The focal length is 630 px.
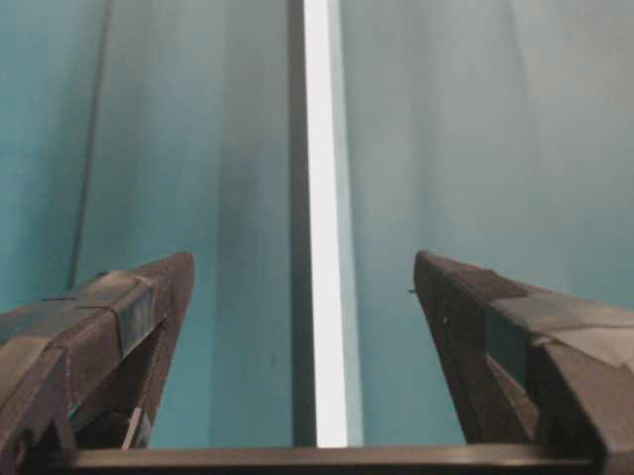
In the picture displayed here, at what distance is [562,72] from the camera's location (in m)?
0.50

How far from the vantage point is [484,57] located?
50.7 centimetres

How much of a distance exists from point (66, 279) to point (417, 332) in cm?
23.7

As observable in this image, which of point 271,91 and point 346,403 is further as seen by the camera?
point 271,91

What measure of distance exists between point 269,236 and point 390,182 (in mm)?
96

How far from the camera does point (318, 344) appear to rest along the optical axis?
40.1 centimetres

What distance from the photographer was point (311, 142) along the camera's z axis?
0.47m

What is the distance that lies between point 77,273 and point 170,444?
5.31 inches

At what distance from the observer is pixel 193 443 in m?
0.38

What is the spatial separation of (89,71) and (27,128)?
2.71 inches

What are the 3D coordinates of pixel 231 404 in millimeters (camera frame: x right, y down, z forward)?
(-46, 105, 388)

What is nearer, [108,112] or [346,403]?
[346,403]

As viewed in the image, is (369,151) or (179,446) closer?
(179,446)

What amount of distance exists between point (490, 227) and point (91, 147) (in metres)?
0.30

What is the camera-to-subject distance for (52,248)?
17.28 inches

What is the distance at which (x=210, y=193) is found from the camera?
1.497 ft

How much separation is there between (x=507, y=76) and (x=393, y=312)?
0.22m

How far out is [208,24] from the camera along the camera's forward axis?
530 mm

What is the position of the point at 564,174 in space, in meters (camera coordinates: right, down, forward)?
(0.185, -0.042, 0.451)

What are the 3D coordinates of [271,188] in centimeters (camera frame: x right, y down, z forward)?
(-2.4, -3.3, 45.6)

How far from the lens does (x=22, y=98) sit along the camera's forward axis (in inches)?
19.89
